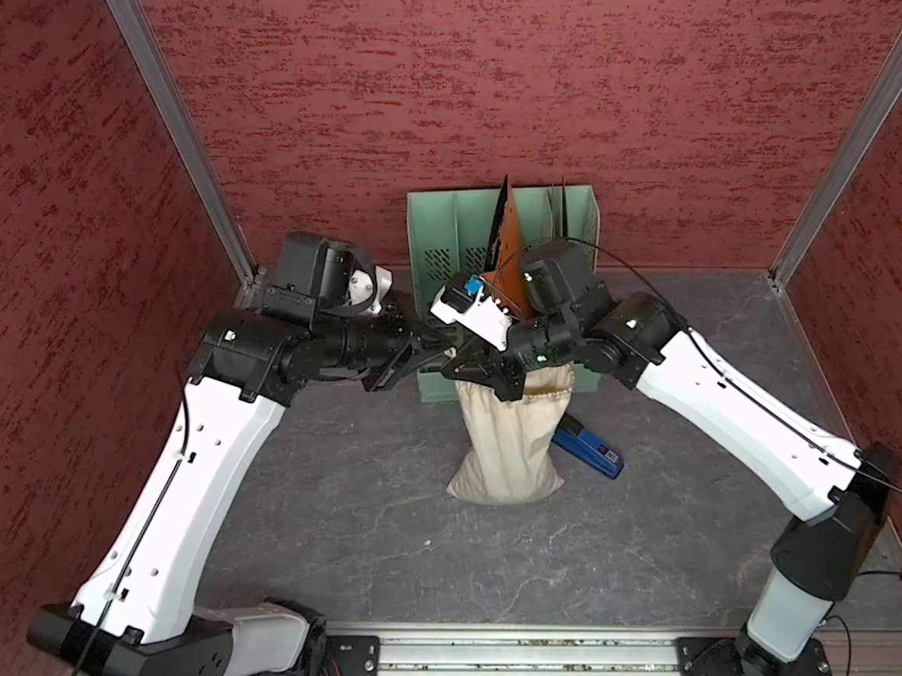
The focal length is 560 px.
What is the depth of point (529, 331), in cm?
61.1
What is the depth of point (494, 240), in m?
0.854
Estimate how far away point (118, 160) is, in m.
0.841
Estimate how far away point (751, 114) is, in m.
0.982
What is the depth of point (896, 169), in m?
0.929
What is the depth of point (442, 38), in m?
0.879
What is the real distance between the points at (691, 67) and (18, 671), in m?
1.247
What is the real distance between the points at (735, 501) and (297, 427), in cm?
75.3
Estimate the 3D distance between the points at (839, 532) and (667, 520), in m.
0.484
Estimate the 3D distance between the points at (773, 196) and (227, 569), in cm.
118.2
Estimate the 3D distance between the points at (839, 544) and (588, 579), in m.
0.467
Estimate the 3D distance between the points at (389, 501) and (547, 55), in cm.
76.0
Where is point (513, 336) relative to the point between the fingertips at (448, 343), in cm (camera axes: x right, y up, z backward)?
7.5, 0.9, 4.5
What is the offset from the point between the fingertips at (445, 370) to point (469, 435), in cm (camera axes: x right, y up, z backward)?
2.7, -9.1, -5.2
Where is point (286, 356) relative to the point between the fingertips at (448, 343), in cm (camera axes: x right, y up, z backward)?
-11.1, -0.1, 22.3
